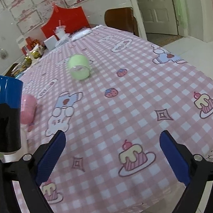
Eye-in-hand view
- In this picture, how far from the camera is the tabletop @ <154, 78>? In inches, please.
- 9.5 inches
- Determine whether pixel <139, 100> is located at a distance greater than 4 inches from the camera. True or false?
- true
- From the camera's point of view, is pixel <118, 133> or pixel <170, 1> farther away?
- pixel <170, 1>
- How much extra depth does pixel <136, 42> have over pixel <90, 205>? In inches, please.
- 9.4 inches
